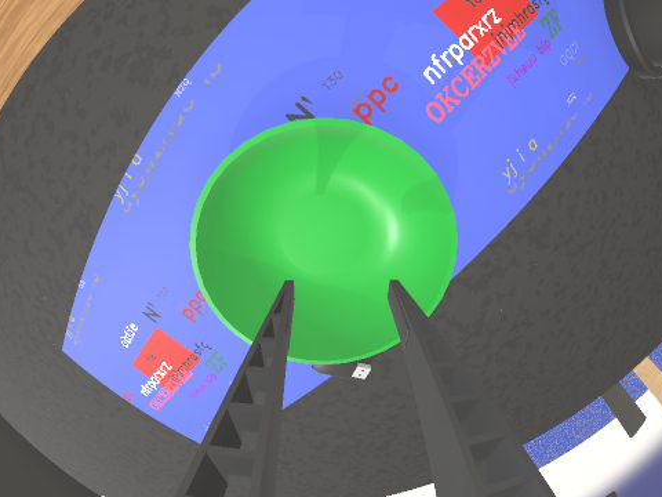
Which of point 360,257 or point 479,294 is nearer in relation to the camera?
point 360,257

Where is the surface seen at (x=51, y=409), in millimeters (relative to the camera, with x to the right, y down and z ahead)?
(-427, 251, 267)

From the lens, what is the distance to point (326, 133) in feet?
0.402

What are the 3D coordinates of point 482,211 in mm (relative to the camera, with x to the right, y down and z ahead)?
(94, -23, 170)

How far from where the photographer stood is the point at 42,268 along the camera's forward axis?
173 millimetres

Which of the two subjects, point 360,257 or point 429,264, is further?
point 360,257

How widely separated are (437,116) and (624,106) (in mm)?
182

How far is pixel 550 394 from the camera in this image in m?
0.263

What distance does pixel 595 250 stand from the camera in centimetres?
18.7

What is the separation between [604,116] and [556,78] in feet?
0.198

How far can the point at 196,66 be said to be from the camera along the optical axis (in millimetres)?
130

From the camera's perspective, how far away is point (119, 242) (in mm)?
167

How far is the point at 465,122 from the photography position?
14.8 cm

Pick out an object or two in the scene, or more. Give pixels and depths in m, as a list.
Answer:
- bowl (323, 235): 0.168 m
- USB stick (344, 369): 0.206 m

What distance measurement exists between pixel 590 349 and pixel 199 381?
0.412 meters

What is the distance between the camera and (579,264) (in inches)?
7.51

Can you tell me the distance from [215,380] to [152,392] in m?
0.082
